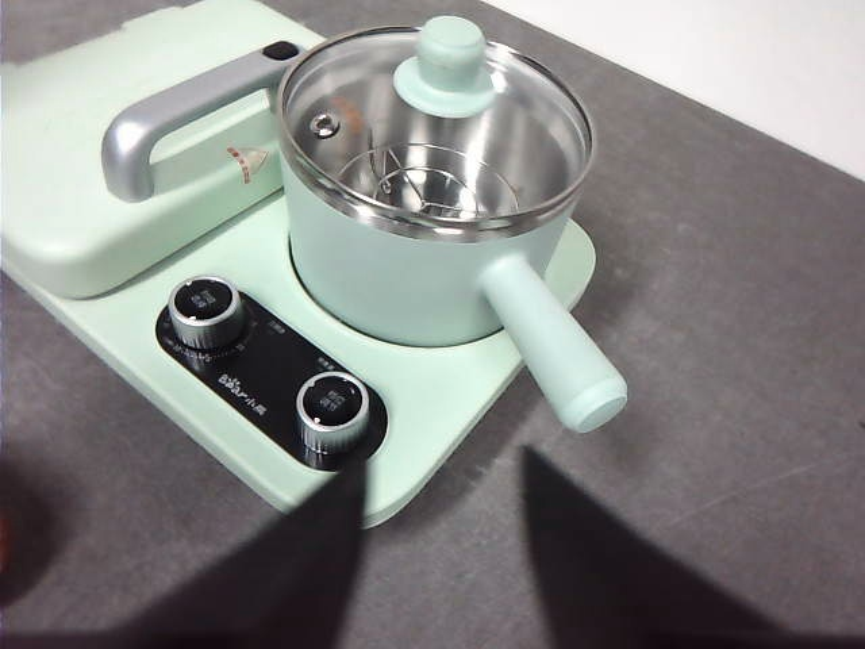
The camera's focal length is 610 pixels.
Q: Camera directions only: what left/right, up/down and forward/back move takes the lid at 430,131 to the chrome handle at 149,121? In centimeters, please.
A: left: 13.7, up: 0.3, back: 0.4
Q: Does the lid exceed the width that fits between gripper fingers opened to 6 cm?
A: Yes.
